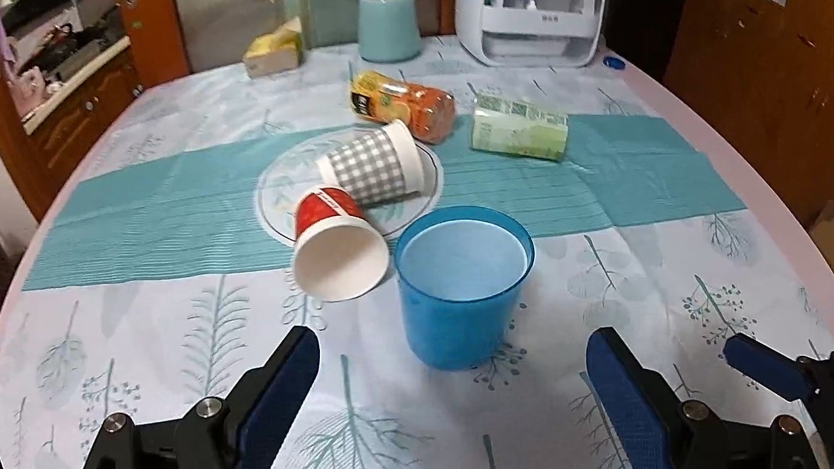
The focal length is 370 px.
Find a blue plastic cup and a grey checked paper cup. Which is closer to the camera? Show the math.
Blue plastic cup: at (462, 262), depth ≈ 19.8 cm
Grey checked paper cup: at (378, 167), depth ≈ 31.6 cm
Depths: 19.8 < 31.6
Answer: blue plastic cup
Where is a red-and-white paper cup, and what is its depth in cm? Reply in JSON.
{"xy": [341, 256], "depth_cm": 26.5}
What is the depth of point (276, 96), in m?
0.530
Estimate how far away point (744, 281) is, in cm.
30.0
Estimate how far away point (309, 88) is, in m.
0.548
